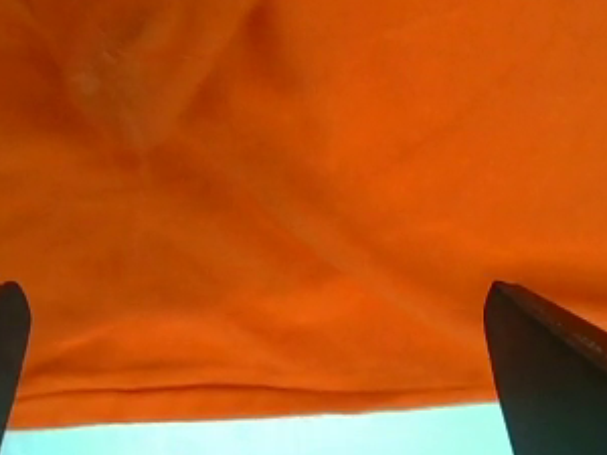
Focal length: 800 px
Q1. How much distance separates the camera from the point at <181, 241>? Roughly is fine.
A1. 198 mm

Q2. How far off is the point at <476, 87> from whoever took this picture? Roughly is fine.
A2. 212 mm

Q3. Tell me the distance between the camera and the point at <480, 25>. Roughly is fine.
A3. 204 mm

Q4. What depth does the camera see the point at <498, 120> at? Roughly is fine.
A4. 218 mm

